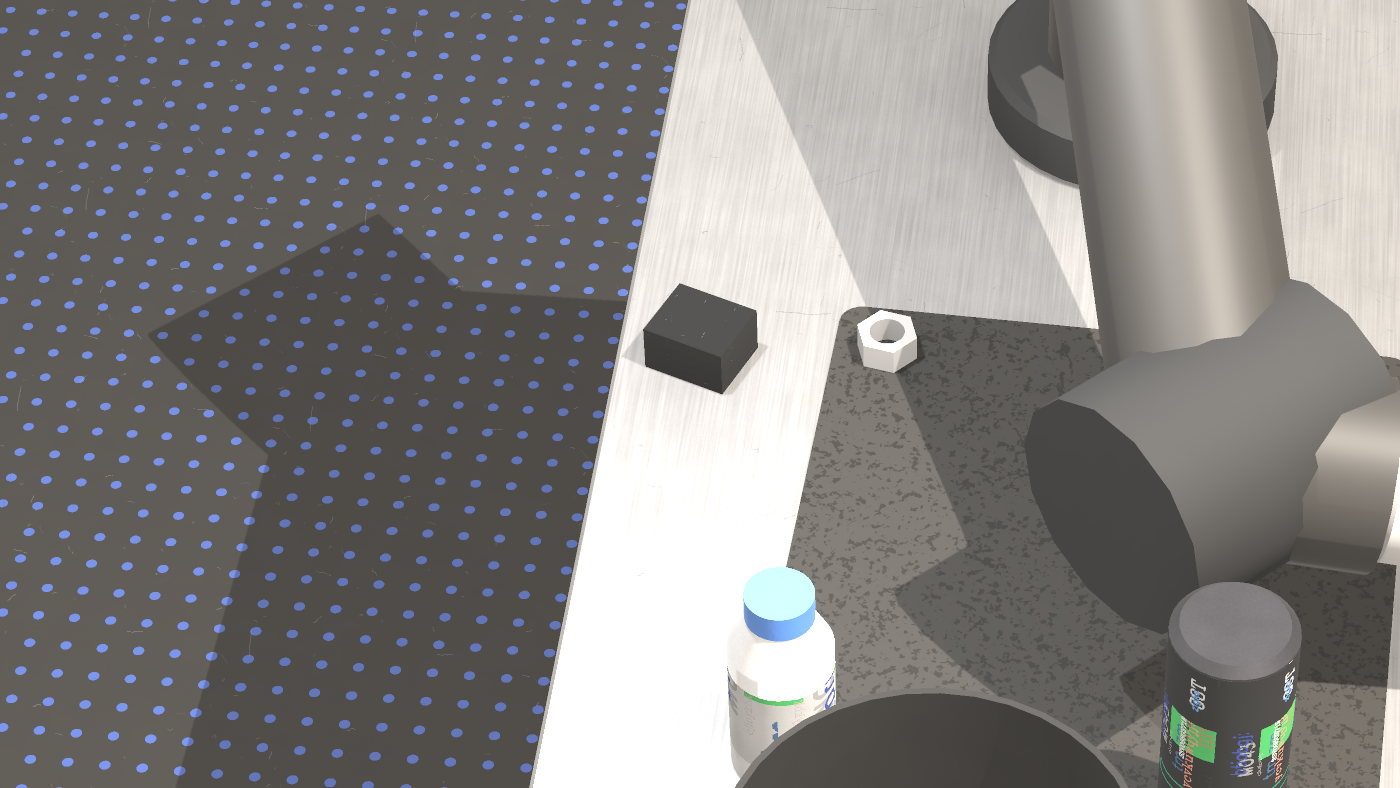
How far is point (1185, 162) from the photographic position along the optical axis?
1756mm

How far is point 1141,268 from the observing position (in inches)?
68.88

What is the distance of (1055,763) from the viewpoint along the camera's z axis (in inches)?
67.11

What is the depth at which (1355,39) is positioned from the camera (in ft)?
6.997

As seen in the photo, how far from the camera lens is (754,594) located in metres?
1.736

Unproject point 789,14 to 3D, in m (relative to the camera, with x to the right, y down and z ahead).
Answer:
(0.046, -0.196, 2.162)

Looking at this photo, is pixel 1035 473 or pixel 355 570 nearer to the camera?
pixel 1035 473

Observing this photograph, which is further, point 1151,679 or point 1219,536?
point 1151,679

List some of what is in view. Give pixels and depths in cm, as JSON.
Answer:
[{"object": "bottle", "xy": [776, 662], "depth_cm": 173.9}, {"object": "block", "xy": [700, 338], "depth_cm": 195.7}]

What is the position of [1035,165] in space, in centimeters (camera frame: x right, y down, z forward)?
(16.6, -11.3, 206.6)

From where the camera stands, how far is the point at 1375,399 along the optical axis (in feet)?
5.682

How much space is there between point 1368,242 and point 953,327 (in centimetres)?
21.0

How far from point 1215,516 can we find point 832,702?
0.189m

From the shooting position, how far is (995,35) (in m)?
2.093

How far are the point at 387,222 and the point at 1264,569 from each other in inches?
60.87

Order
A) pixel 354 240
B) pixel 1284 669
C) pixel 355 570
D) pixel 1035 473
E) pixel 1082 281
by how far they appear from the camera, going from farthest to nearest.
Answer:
pixel 354 240 → pixel 355 570 → pixel 1082 281 → pixel 1035 473 → pixel 1284 669

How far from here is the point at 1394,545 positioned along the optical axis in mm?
1737

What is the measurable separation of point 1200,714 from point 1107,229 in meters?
0.219
